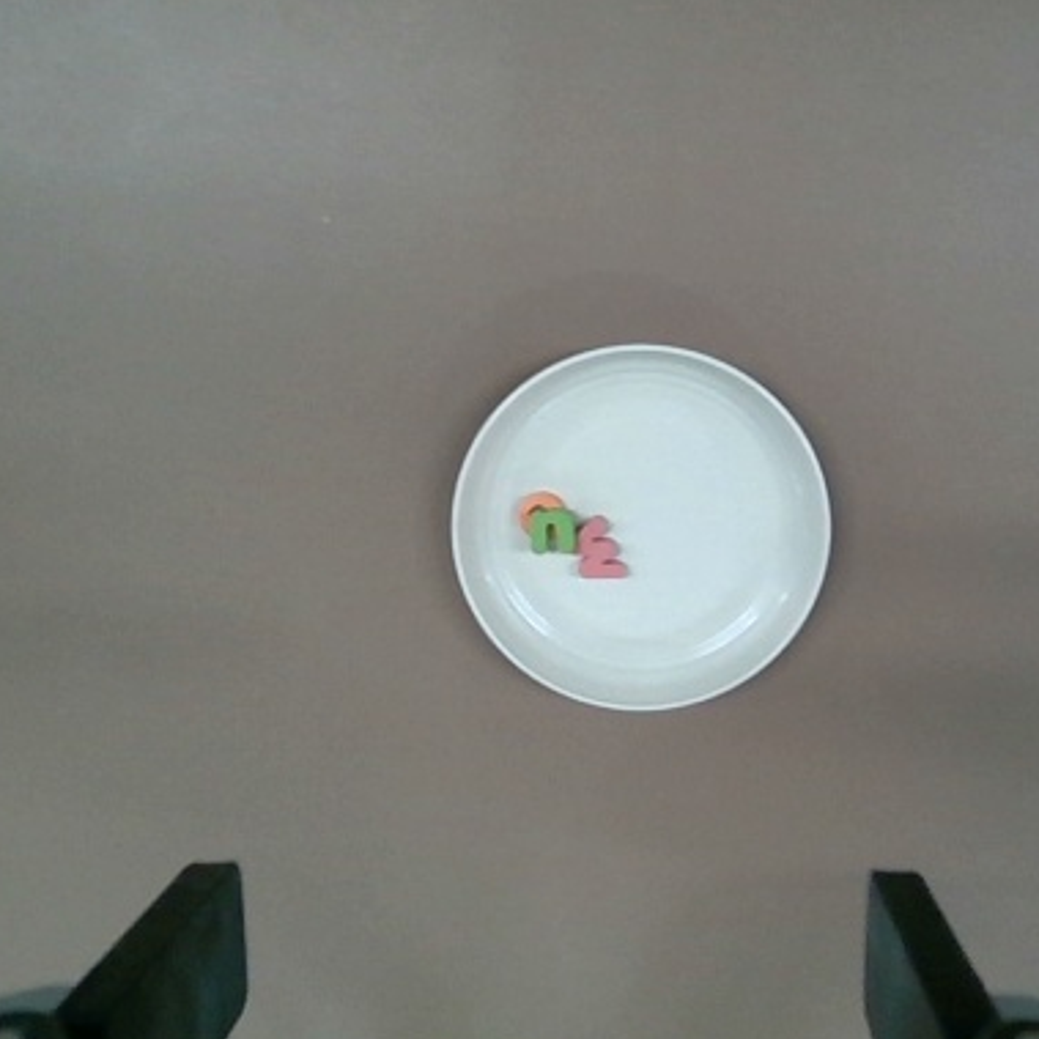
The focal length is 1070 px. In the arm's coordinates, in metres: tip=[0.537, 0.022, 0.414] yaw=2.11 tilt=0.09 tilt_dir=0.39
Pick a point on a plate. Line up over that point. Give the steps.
Plate: at (656, 437)
Spot straight below the gripper: (616, 463)
Offset right in the picture ≈ 0.021 m
Offset up in the picture ≈ 0.014 m
Picture right, in the arm's axes = (cos(yaw), sin(yaw)) = (cos(2.11), sin(2.11)) = (-0.513, 0.858)
Picture up, in the arm's axes = (-sin(yaw), cos(yaw)) = (-0.858, -0.513)
Move = offset right * picture right + offset up * picture up = 0.021 * (-0.513, 0.858) + 0.014 * (-0.858, -0.513) = (-0.023, 0.011) m
New position = tip + move = (0.537, 0.022) + (-0.023, 0.011) = (0.514, 0.033) m
Length of the move = sqrt((-0.023)^2 + 0.011^2) = 0.025 m
Lined up before moving (within 0.02 m)? 0.025 >= 0.02, so no
